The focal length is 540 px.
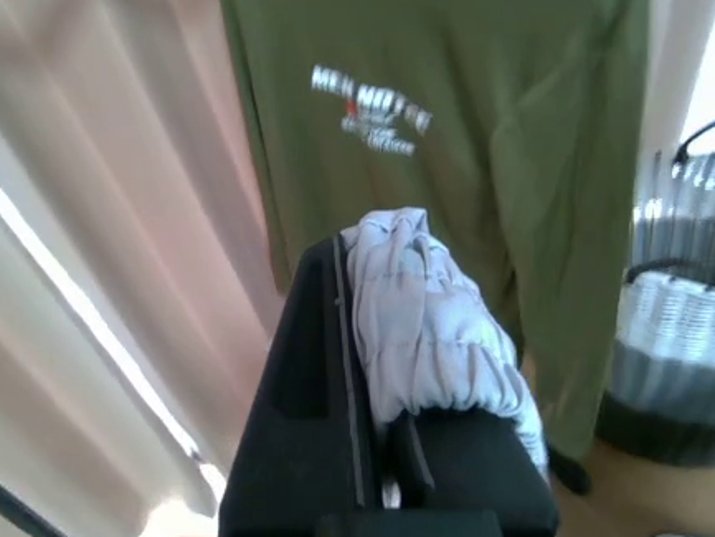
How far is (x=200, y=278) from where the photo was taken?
0.77 m

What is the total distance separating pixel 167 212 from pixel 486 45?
442 millimetres

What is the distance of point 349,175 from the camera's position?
62.2 cm

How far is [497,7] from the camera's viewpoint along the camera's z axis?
399 millimetres

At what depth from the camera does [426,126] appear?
0.52 metres

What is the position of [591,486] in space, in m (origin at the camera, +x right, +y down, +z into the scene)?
(0.441, 0.415, 1.049)

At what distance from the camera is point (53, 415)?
2.528ft

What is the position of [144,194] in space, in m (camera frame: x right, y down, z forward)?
(-0.271, -0.094, 0.660)

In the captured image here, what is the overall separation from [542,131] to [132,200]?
0.49m

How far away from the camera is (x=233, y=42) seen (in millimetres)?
607

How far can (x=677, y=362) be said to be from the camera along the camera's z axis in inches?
31.21

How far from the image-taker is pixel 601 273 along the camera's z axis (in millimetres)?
514

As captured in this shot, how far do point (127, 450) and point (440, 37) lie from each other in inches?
31.33

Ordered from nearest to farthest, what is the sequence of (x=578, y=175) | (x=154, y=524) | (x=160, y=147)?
(x=578, y=175), (x=160, y=147), (x=154, y=524)

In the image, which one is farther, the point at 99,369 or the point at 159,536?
the point at 159,536

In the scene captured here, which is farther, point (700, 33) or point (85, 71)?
point (700, 33)

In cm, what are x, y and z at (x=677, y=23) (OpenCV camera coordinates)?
(57.8, -44.4, 103.0)

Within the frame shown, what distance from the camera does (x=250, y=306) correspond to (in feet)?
2.70

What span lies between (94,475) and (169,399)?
0.731 ft

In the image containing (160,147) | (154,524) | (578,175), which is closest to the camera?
(578,175)

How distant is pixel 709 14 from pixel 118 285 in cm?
112.4

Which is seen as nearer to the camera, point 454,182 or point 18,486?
point 454,182

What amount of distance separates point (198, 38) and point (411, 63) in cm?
28.6
